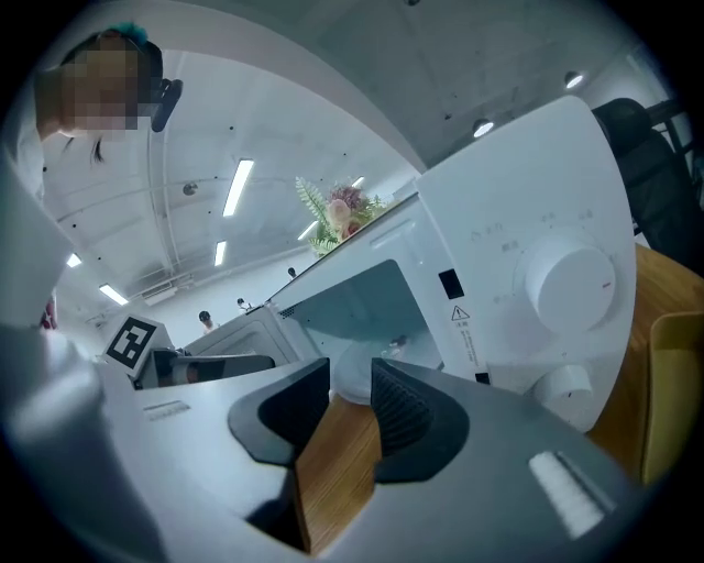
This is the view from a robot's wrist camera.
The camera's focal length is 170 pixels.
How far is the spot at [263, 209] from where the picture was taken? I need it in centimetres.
352cm, roughly.

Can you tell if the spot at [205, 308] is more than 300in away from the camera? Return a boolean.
False

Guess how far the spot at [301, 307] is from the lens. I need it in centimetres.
That's 36cm.

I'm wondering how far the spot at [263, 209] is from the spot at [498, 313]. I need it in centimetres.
It comes to 439cm.

